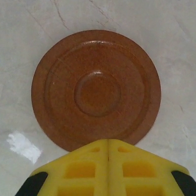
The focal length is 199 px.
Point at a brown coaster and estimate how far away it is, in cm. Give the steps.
Position in the image: (96, 89)
Endpoints: (32, 95), (159, 82)
Apparent size = √((159 - 32)² + (95 - 82)²) = 128 px
Physical size ≈ 10.7 cm
Depth = focal length · physical size / apparent size = 199 · 10.7 / 128 = 16.6 cm
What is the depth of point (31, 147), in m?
0.175
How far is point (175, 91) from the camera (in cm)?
18.2
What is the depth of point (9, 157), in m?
0.175
